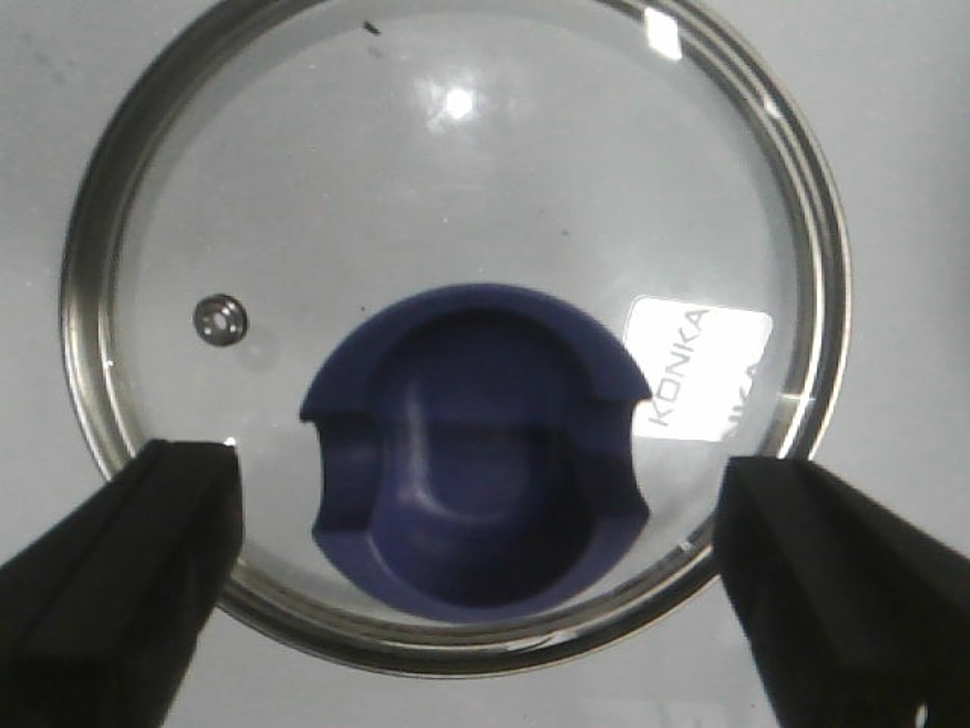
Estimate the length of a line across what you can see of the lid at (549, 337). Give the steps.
Actual size ~ 18.2 cm
Edges: (64, 337), (844, 337)
Size in pixels = 844 - 64 = 780 px
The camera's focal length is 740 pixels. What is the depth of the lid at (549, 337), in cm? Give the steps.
Depth = focal length * actual size / size in pixels = 740 * 18.2 / 780 = 17.3 cm
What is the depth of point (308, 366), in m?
0.18
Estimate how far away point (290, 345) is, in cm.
17.6
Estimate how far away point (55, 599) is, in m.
0.07
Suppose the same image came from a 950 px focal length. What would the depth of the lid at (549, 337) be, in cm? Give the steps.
Depth = focal length * actual size / size in pixels = 950 * 18.2 / 780 = 22.2 cm
